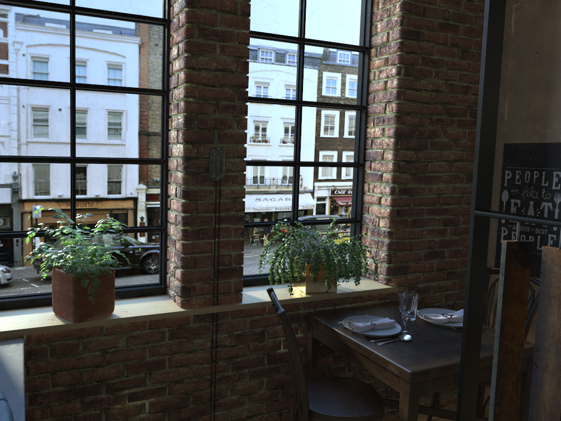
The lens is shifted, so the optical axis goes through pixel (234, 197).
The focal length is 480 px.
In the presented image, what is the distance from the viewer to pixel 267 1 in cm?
259

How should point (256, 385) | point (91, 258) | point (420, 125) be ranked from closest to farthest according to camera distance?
point (91, 258) < point (256, 385) < point (420, 125)

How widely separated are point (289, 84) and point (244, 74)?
1.62ft

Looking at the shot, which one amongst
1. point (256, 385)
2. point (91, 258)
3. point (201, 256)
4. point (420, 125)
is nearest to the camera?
point (91, 258)

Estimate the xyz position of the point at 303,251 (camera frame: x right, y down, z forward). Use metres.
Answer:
(0.37, 0.29, 2.60)

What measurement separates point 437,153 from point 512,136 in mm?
500

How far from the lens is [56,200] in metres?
2.25

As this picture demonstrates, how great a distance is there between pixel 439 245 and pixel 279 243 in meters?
0.96

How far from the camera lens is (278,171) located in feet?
8.90

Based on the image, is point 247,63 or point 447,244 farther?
point 447,244

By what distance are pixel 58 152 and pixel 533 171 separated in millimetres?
2585

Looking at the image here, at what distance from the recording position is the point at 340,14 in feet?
9.14

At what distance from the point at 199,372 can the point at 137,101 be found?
52.8 inches

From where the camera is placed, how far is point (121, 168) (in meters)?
2.36

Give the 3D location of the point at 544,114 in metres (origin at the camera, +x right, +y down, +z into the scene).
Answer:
(1.74, -0.47, 2.70)

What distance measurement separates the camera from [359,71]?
113 inches

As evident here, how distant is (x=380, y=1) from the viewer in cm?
275

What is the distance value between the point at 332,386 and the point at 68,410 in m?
1.20

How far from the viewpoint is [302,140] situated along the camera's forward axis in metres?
2.76

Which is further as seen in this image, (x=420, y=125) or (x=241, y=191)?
(x=420, y=125)

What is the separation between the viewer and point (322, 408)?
6.88 ft

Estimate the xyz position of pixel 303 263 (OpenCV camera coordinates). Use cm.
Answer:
(35, 33, 246)

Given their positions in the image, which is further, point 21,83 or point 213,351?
point 213,351
